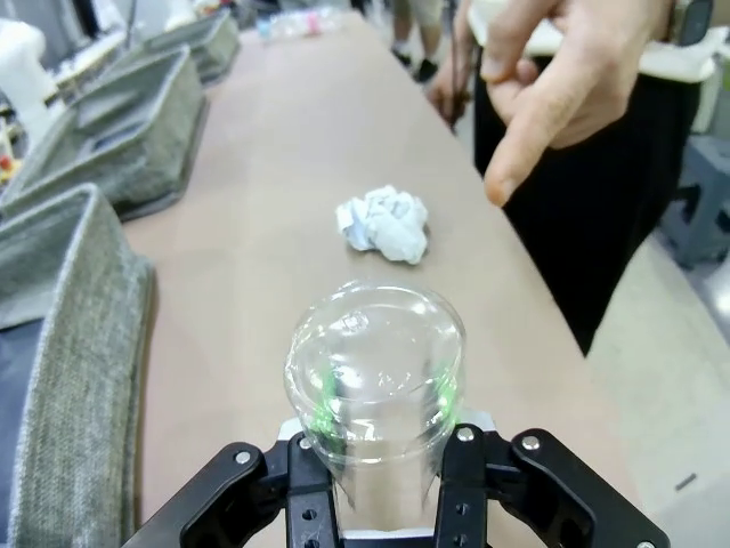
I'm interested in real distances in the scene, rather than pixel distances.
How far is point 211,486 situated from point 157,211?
13.80 inches

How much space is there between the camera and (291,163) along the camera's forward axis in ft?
1.28

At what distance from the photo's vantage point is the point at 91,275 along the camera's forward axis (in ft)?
0.71

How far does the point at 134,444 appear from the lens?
20.7cm

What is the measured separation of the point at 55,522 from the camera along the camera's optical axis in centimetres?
12.1

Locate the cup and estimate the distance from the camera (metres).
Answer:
(374, 365), 0.105 metres

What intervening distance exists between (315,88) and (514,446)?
0.53m

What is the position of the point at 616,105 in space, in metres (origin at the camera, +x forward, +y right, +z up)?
(0.163, 0.121, 0.086)

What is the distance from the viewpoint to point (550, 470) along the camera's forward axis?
8.6 cm

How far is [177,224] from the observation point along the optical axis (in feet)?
1.16

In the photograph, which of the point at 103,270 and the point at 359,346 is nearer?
the point at 359,346

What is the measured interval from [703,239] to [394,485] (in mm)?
1853

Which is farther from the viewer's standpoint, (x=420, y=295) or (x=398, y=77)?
(x=398, y=77)

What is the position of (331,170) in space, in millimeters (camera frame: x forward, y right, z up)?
(373, -30, 103)

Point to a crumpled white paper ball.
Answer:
[386, 223]

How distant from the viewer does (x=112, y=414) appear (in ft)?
0.64

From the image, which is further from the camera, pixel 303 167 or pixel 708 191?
pixel 708 191

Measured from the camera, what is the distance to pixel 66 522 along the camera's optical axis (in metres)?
0.13

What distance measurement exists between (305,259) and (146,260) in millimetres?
130
